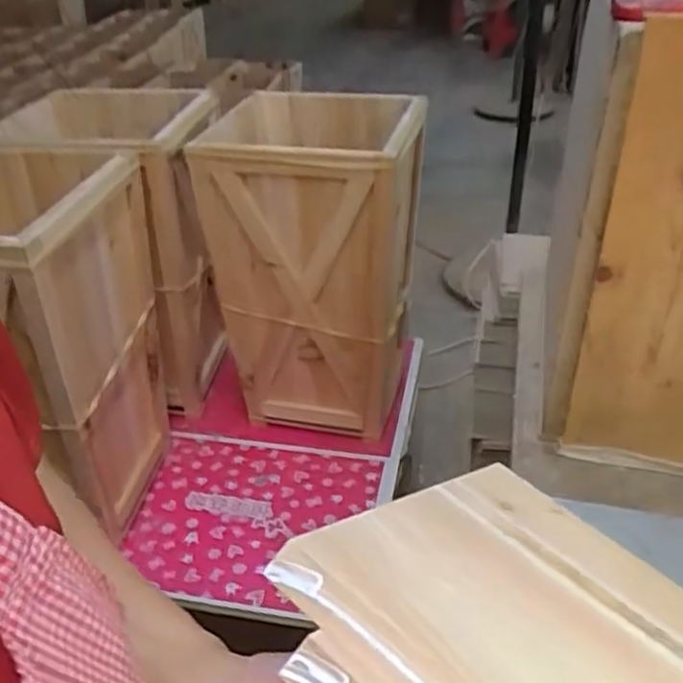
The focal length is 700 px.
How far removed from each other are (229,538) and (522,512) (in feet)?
1.62

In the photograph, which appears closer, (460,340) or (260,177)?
(260,177)

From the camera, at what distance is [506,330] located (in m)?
1.09

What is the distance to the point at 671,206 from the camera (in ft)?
1.66

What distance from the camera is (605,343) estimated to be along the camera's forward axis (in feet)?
1.92

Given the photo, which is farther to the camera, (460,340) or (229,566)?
(460,340)

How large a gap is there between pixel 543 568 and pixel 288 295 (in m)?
0.54

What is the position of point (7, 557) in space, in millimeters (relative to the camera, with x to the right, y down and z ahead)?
(-106, 68, 220)

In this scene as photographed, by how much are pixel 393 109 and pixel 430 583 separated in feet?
2.26

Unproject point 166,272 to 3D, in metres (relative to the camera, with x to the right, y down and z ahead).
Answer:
(-0.234, -0.092, 0.928)

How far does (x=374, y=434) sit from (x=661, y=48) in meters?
0.67

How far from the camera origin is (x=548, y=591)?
43.4 centimetres

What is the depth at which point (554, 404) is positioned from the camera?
0.65 m

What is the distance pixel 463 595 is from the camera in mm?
419

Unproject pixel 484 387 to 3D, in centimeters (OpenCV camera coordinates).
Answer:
(24.2, 7.7, 117.3)

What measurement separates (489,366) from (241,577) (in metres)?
0.54

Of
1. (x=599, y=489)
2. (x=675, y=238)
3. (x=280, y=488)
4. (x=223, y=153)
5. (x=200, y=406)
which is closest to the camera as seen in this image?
(x=675, y=238)

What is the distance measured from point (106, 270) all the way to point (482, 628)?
57.2 cm

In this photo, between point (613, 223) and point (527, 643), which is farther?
point (613, 223)

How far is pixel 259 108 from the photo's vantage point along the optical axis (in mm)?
988

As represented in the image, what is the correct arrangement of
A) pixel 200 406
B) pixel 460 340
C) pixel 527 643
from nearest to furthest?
1. pixel 527 643
2. pixel 200 406
3. pixel 460 340

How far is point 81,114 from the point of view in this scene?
1034 mm

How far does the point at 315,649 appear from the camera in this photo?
0.37 metres
